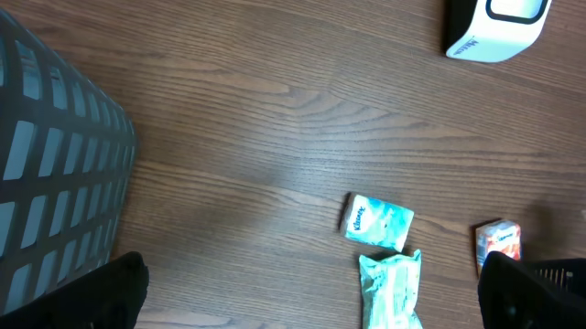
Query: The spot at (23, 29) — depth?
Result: Somewhere near 14.0 cm.
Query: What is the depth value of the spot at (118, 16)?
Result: About 33.1 cm from the camera.
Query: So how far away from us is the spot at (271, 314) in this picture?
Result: It's 35.6 cm away.
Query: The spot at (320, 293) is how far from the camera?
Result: The camera is 36.4 cm from the spot at (320, 293).
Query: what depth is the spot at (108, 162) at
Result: The depth is 22.7 cm.
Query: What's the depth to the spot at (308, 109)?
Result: It's roughly 36.2 cm from the lens.
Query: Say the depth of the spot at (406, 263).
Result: Maybe 35.2 cm.
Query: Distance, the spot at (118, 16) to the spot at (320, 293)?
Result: approx 39.9 cm
